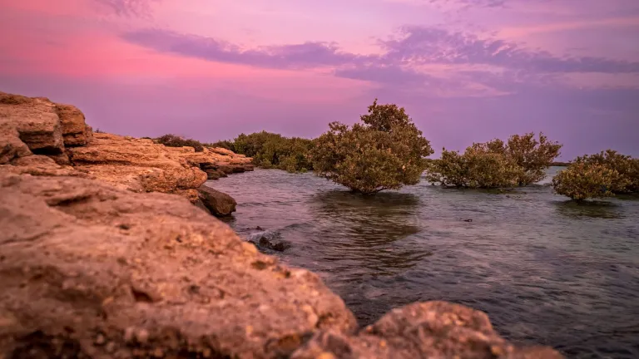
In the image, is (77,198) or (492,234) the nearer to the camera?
(77,198)

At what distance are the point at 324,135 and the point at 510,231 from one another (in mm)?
19138

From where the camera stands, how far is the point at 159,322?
344 cm

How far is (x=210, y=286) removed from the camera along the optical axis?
12.8ft

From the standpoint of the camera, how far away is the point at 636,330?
8.28 metres

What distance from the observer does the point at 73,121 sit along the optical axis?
13.4 metres

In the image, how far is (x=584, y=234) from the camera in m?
18.3

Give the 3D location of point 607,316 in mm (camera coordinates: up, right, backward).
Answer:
(-2971, 6258, -9086)

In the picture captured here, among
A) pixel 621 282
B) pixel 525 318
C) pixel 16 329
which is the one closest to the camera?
pixel 16 329

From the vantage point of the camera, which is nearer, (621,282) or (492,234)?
(621,282)

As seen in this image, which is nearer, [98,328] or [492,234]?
[98,328]

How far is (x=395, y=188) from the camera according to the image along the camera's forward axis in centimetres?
3117

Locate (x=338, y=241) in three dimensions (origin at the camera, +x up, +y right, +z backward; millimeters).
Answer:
(-2364, 714, -15961)

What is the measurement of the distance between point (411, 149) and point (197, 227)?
115 ft

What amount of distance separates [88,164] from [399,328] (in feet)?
40.2

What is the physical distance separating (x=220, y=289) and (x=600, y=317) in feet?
29.1

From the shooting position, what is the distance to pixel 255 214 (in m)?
21.7

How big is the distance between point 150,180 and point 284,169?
161ft

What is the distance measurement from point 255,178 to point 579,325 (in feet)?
127

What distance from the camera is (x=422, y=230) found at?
61.1ft

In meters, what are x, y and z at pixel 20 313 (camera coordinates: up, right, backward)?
(-1.15, -2.57, -3.60)

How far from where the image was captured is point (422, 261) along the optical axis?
43.5 ft

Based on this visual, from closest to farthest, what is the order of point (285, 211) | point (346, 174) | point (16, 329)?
point (16, 329) → point (285, 211) → point (346, 174)
